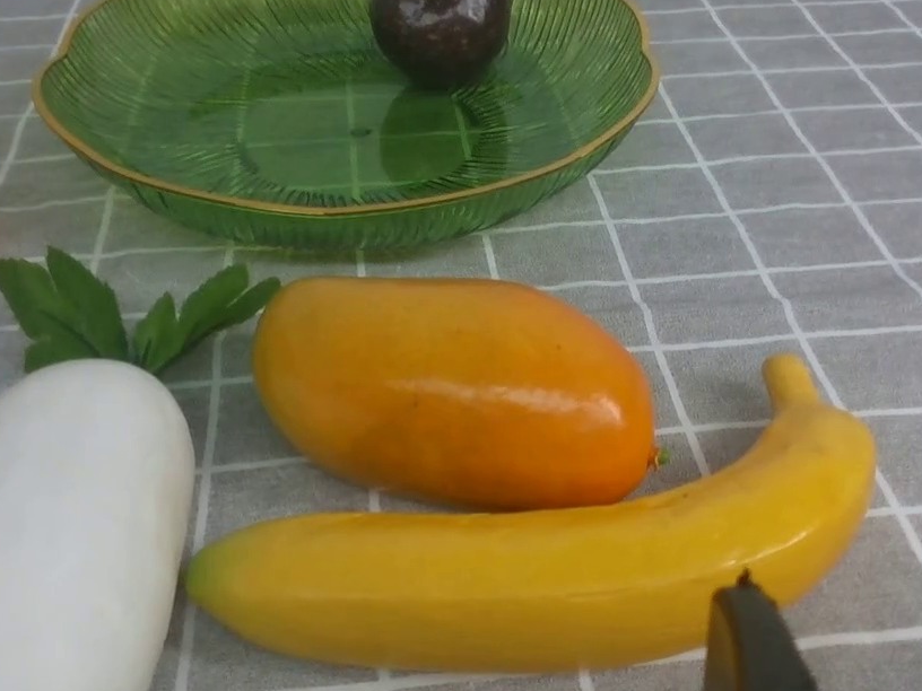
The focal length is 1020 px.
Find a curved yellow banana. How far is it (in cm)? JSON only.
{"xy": [555, 589], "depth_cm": 22.8}
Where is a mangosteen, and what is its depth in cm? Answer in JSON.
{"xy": [440, 27], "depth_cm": 43.7}
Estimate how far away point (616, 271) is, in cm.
37.6
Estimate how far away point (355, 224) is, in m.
0.351
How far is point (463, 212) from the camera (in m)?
0.359
